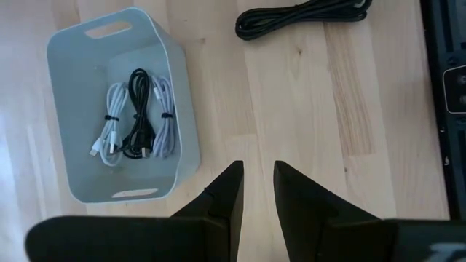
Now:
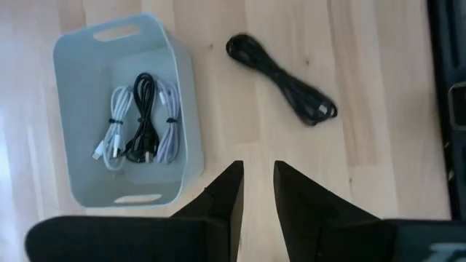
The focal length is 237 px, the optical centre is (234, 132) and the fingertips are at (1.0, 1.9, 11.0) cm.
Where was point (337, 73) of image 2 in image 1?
[329, 60]
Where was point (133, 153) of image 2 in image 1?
[130, 148]
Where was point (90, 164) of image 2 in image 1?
[88, 161]
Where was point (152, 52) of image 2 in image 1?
[145, 49]
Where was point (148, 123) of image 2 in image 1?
[144, 119]
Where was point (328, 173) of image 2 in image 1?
[324, 164]
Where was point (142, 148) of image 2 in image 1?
[138, 144]
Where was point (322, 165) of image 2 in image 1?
[318, 156]
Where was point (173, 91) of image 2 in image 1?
[167, 86]
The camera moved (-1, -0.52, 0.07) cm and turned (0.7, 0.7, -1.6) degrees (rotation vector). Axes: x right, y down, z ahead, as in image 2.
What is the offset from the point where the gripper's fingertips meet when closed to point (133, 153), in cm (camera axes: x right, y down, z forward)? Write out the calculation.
In image 1: (130, 148)
Lens distortion: small
Without the rotation = (130, 148) rotated by (-0.7, -0.7, 1.6) degrees = (126, 148)
Shift in x = 126 - 133 = -7 px, too small to triangulate
Depth by eye ≈ 30.9 cm
Right of the camera = (x - centre x) × depth / focal length = (133 - 234) × 30.9 / 237 = -13.2 cm
Down from the camera = (y - centre y) × depth / focal length = (153 - 132) × 30.9 / 237 = 2.7 cm
Offset = (right, down, depth) - fingertips = (-13.2, 2.7, 30.9) - (1.0, 1.9, 11.0) = (-14.2, 0.8, 19.9) cm
Would closing now pinch that exact spot? no
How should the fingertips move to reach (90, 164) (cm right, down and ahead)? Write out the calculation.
In image 1: (88, 161)
Lens distortion: small
Without the rotation = (88, 161) rotated by (-0.7, -0.7, 1.6) degrees = (83, 160)
Shift in x = 83 - 90 = -7 px, too small to triangulate
Depth by eye ≈ 28.7 cm
Right of the camera ≈ -17.7 cm
Down from the camera ≈ 3.9 cm
Offset = (right, down, depth) - fingertips = (-17.7, 3.9, 28.7) - (1.0, 1.9, 11.0) = (-18.7, 2.0, 17.7) cm
Would closing now pinch that exact spot? no
